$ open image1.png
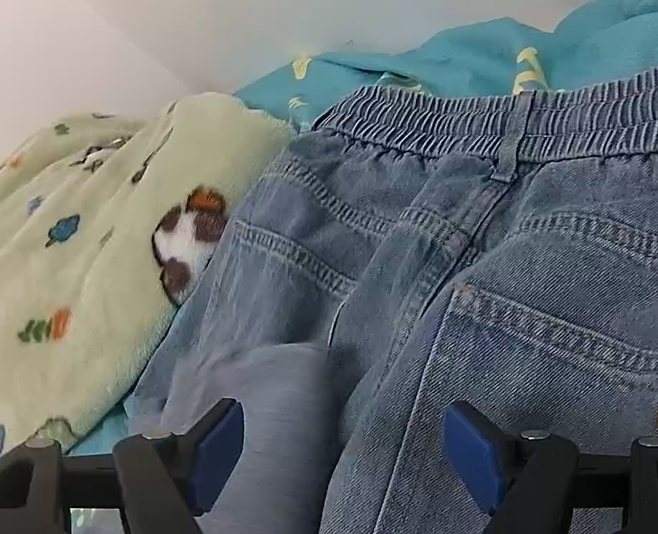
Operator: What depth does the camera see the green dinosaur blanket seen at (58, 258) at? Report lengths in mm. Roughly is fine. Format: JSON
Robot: {"result_mm": 597}
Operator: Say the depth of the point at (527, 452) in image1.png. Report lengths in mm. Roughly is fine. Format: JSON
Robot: {"result_mm": 87}
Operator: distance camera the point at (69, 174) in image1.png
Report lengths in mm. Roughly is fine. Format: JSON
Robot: {"result_mm": 754}
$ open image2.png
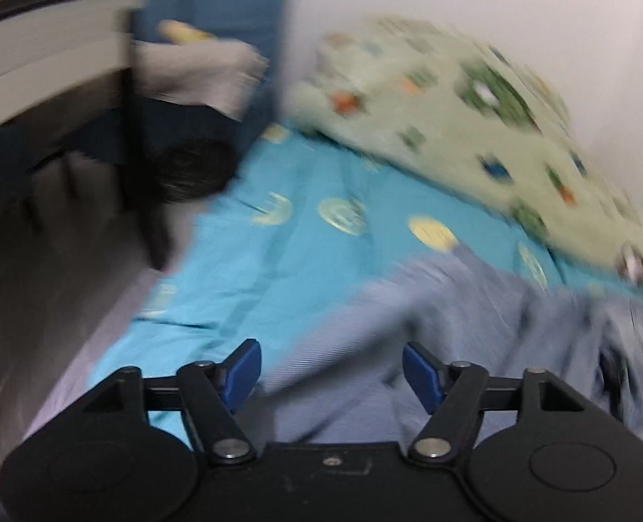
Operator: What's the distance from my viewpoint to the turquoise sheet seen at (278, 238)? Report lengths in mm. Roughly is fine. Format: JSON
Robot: {"result_mm": 396}
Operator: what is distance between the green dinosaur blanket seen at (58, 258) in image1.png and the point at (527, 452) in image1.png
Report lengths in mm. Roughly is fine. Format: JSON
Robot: {"result_mm": 629}
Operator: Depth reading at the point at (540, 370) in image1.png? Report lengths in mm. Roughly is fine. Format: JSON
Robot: {"result_mm": 171}
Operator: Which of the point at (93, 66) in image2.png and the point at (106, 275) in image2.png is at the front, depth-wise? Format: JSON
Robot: {"result": "point at (93, 66) in image2.png"}
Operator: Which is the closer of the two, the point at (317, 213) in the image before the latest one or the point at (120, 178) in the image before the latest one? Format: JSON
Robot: {"result": "point at (317, 213) in the image before the latest one"}
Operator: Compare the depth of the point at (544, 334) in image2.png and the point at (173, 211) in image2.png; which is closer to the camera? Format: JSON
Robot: {"result": "point at (544, 334) in image2.png"}
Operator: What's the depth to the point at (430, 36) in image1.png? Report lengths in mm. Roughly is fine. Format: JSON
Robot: {"result_mm": 525}
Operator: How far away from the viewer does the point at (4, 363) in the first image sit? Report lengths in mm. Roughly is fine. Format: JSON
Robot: {"result_mm": 536}
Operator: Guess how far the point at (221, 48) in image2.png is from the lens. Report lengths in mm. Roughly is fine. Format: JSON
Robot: {"result_mm": 706}
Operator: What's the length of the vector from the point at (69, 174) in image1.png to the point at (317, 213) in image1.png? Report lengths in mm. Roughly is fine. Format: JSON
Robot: {"result_mm": 596}
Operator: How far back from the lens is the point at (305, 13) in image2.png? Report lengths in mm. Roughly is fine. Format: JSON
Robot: {"result_mm": 923}
